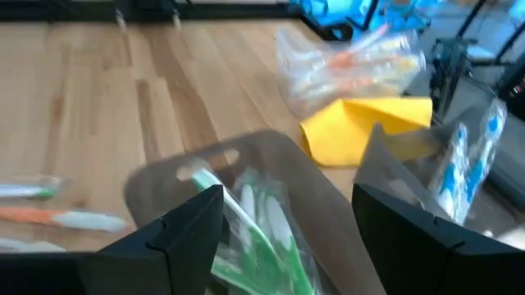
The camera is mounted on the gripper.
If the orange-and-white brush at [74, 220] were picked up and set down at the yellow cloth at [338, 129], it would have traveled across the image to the right.
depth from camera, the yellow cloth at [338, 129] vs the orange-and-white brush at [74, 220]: farther
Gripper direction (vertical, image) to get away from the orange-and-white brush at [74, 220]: up.
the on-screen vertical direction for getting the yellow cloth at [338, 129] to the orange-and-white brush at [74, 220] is down
